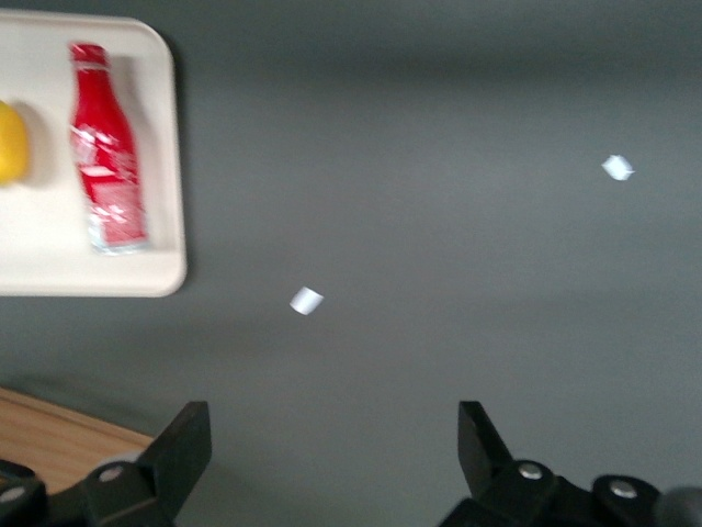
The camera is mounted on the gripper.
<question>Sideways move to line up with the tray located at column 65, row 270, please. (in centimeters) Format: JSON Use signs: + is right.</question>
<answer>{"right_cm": -30.3}</answer>
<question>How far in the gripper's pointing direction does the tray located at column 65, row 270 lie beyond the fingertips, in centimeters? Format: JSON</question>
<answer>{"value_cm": 29.5}</answer>
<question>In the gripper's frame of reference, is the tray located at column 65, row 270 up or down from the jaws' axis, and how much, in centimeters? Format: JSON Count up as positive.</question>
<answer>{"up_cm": 0.8}</answer>
